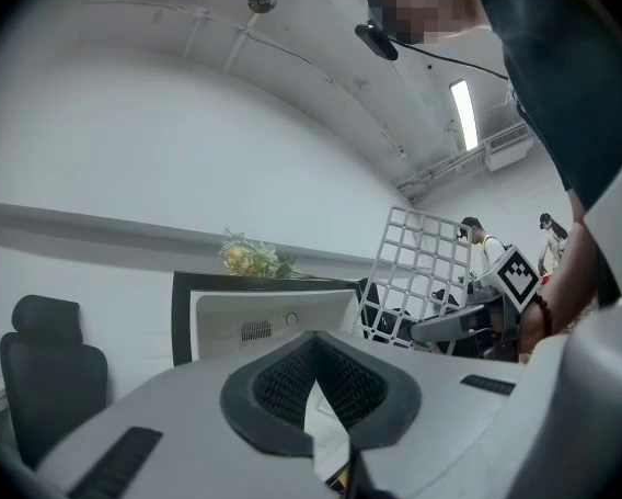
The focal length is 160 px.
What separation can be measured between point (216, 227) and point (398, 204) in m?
2.641

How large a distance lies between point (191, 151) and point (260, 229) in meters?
0.565

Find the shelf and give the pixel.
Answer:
[425, 257]

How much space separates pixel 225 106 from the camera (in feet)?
2.949

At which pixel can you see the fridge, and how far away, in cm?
(263, 314), 44.6 cm

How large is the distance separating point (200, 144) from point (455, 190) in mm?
4006

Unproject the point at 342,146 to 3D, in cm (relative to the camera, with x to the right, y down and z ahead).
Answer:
(37.6, -126.9, 181.8)

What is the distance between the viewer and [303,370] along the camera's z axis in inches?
3.36

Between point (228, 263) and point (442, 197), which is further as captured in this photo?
point (442, 197)

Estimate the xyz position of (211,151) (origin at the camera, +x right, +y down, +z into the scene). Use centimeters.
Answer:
(-54.9, -53.7, 76.1)

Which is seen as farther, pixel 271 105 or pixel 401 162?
pixel 401 162

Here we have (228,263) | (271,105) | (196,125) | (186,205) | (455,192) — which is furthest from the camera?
(455,192)

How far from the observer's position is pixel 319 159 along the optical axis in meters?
1.386

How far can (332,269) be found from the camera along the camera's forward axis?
1.228 m

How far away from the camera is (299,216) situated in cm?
102.8

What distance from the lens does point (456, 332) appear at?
5.96 inches

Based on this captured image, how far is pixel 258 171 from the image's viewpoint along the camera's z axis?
3.060 feet

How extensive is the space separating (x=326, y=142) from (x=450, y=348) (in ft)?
6.367

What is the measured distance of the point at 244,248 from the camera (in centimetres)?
33.0
